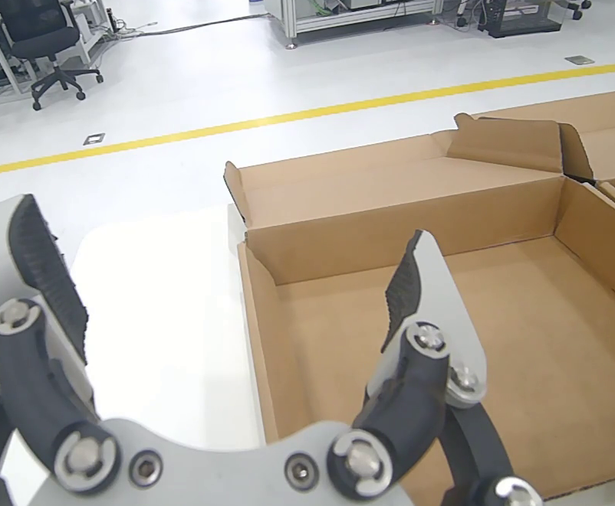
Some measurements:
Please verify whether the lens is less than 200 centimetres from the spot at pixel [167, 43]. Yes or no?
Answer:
No
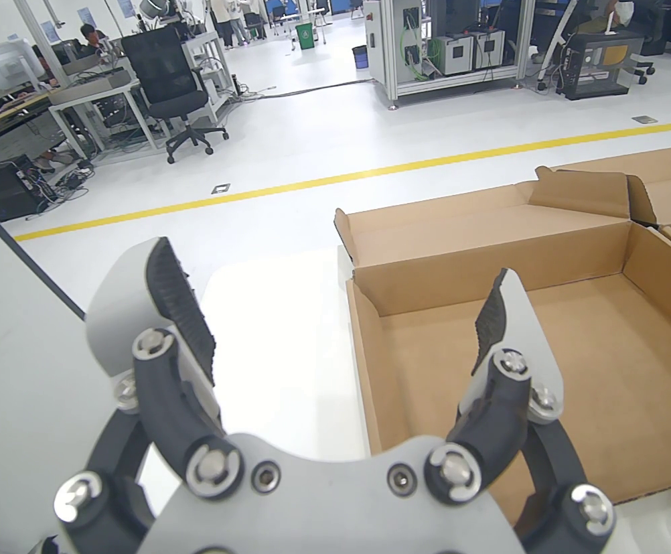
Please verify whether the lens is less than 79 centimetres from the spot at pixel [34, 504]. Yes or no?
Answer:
Yes
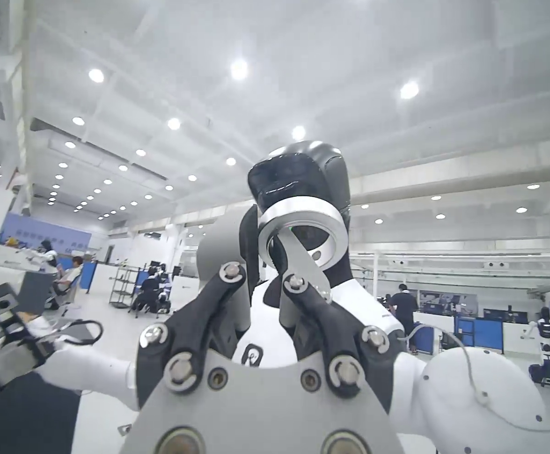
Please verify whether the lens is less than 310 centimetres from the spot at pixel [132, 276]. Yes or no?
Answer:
No
